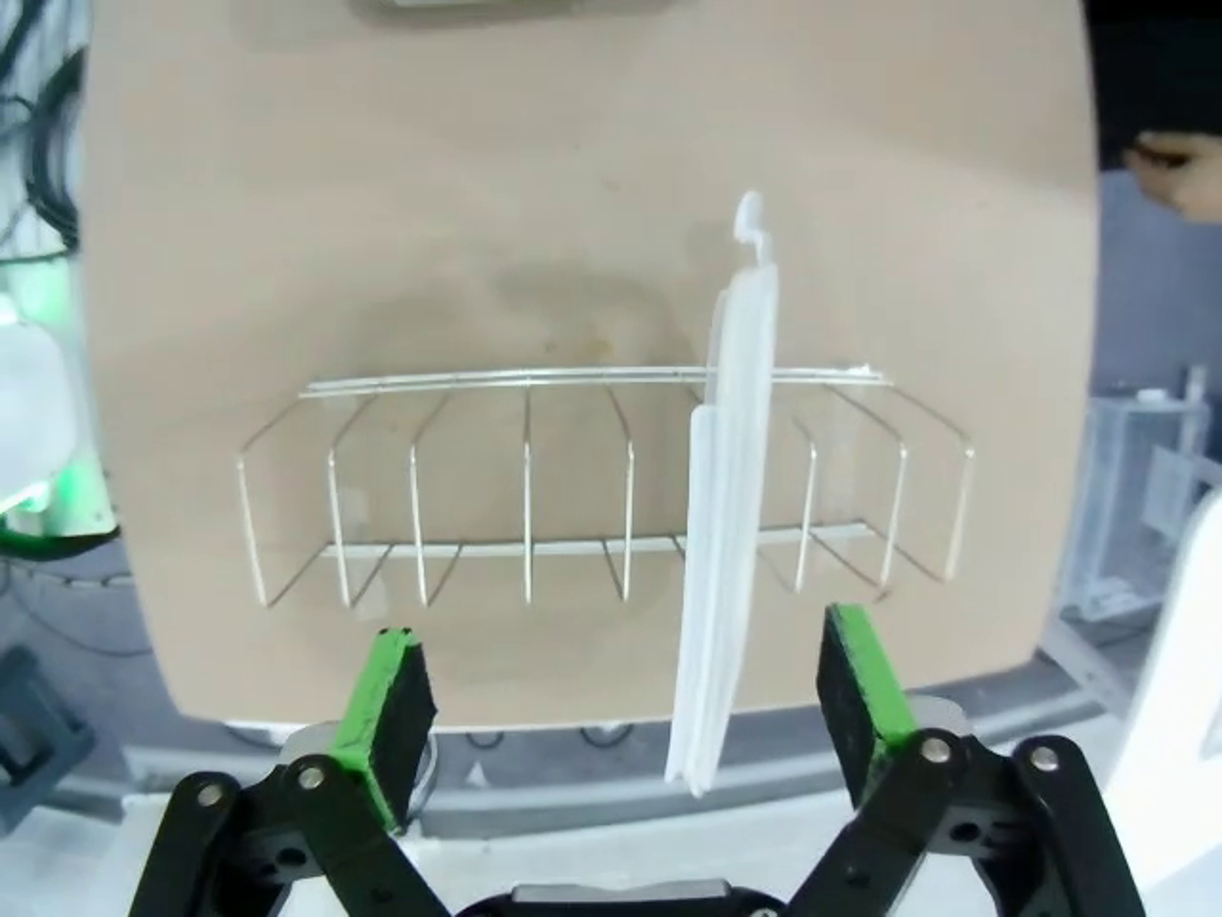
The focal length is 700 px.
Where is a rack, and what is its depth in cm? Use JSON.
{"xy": [808, 533], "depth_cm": 37.5}
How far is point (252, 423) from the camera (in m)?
0.330
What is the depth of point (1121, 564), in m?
1.409
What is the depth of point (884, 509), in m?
0.378
